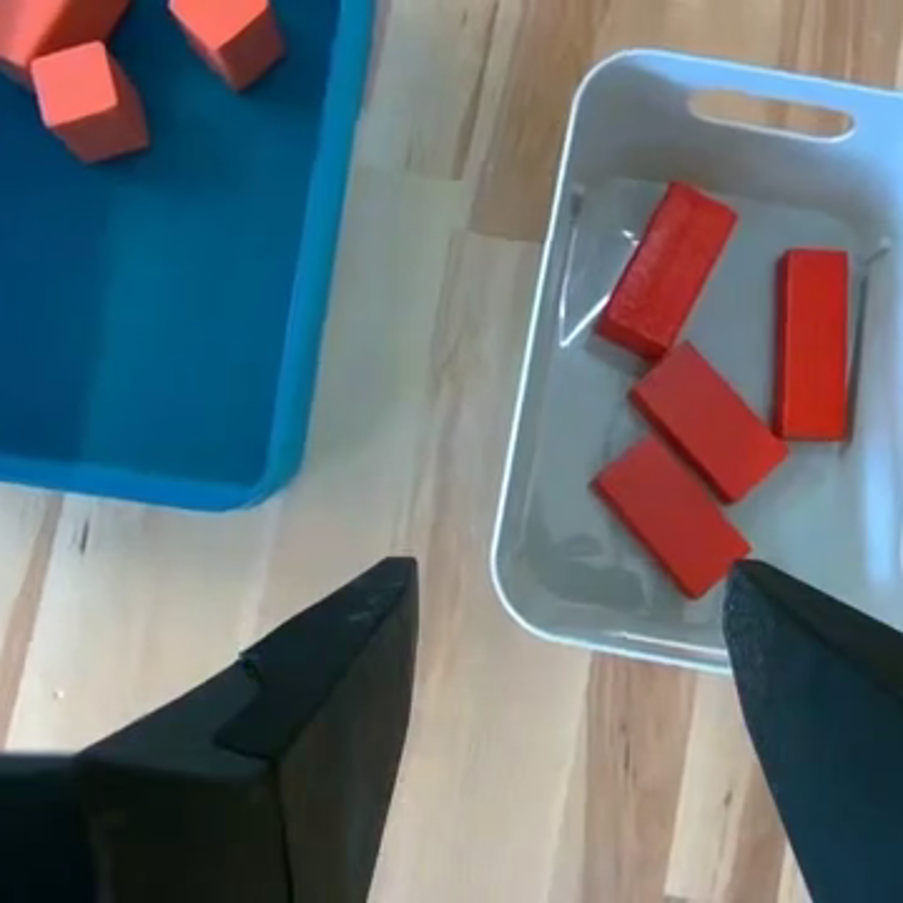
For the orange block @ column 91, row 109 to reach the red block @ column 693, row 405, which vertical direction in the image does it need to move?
down
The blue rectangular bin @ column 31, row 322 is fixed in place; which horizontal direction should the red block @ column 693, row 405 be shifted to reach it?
left
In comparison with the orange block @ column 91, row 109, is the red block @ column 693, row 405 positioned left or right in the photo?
right
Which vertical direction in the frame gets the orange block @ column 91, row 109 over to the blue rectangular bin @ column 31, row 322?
down
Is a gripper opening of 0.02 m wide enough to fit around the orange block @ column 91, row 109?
no
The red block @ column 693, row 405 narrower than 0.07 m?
yes
